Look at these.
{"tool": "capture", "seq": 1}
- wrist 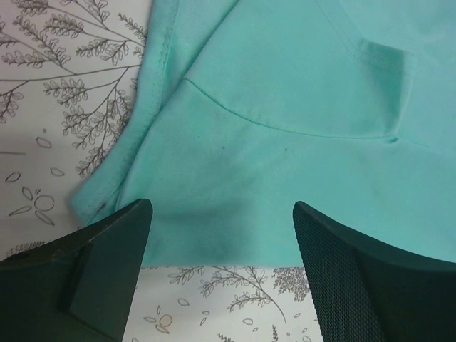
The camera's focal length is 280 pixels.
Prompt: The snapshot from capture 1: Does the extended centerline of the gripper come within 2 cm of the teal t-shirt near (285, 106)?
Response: No

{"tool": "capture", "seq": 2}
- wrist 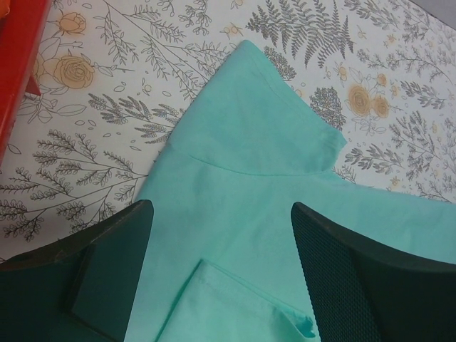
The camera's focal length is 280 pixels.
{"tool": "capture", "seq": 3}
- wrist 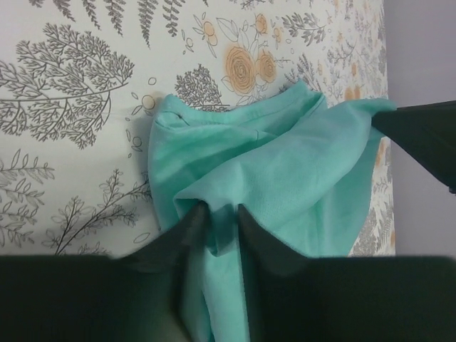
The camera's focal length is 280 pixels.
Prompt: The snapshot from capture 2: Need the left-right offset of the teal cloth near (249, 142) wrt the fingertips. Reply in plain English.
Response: Best guess: 2.8 cm right.

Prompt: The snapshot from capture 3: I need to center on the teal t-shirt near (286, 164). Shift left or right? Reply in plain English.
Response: The teal t-shirt near (286, 164)? right.

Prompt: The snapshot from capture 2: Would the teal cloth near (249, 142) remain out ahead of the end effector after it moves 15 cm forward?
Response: No

